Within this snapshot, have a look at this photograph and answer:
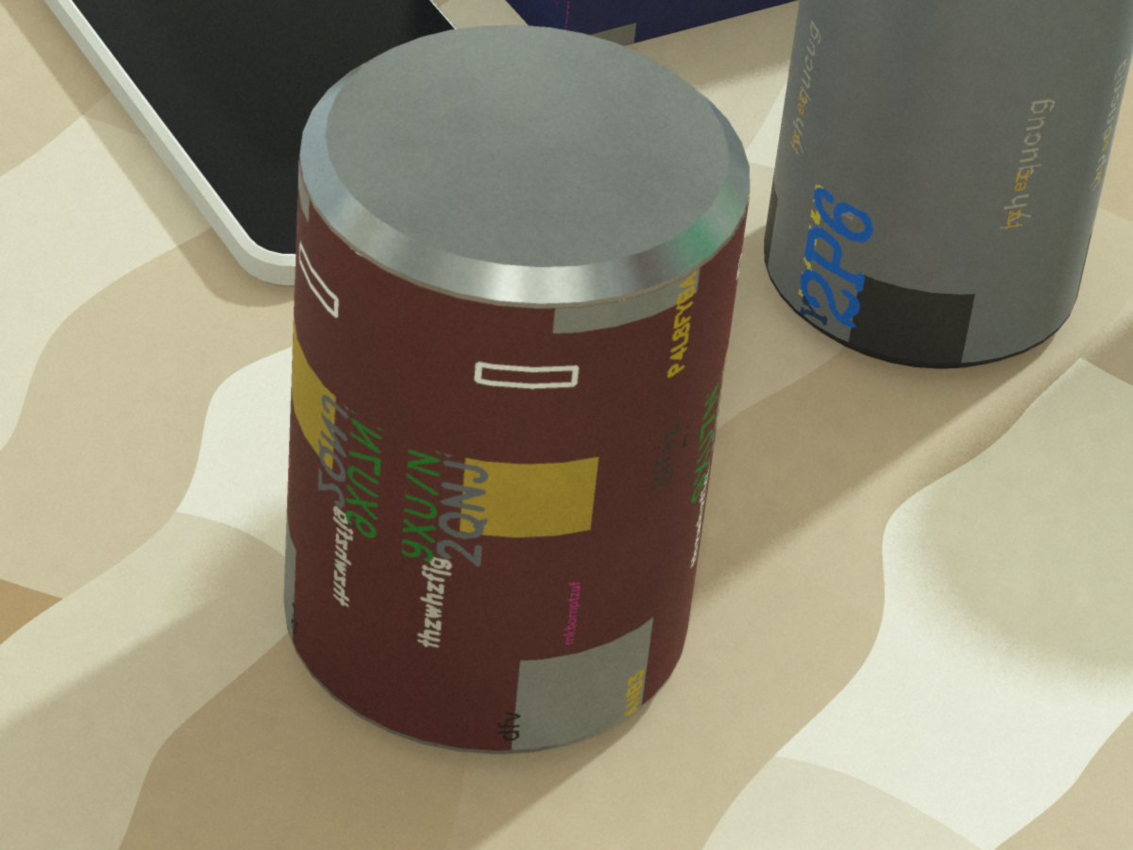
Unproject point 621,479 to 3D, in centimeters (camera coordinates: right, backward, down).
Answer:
(0.9, -56.9, 0.9)

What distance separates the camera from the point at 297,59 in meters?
0.750

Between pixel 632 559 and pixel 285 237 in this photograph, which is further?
pixel 285 237

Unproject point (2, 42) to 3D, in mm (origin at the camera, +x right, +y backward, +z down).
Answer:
(-124, -760, -84)

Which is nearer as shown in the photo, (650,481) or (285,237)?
(650,481)

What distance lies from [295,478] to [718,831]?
0.314 ft

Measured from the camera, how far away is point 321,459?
58.1 cm

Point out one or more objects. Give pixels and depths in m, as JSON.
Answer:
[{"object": "can", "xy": [506, 382], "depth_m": 0.548}]

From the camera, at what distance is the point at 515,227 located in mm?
545

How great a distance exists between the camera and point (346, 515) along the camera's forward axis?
581 mm

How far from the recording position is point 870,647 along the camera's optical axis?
25.12 inches

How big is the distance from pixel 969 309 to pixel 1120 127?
0.340 ft

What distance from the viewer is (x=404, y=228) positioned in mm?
543

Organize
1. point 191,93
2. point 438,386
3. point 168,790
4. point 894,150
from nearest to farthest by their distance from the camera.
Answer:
point 438,386 → point 168,790 → point 894,150 → point 191,93

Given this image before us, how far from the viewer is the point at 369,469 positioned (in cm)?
57.1

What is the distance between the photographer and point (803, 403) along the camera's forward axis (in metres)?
0.689

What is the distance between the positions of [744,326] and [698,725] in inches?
4.52

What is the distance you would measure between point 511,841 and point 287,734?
46 mm
